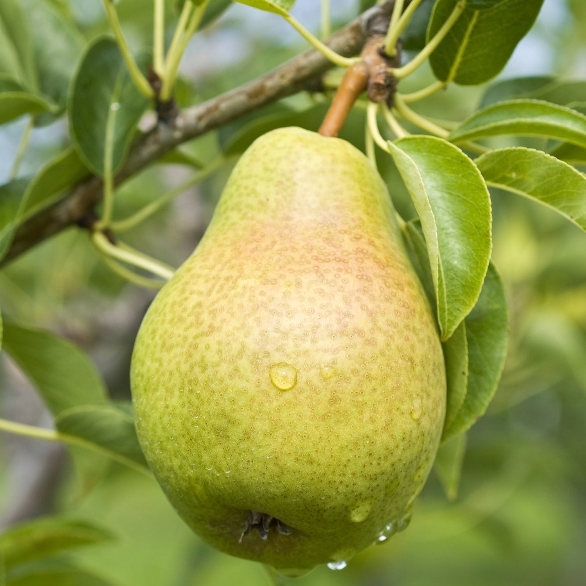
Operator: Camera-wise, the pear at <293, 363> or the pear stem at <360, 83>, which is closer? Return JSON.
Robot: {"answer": "pear"}
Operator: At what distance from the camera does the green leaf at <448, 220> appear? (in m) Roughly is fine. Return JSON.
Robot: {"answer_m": 0.23}
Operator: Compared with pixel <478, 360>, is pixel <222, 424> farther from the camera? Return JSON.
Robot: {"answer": false}
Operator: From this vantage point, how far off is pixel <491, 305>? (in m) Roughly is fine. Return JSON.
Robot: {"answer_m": 0.26}
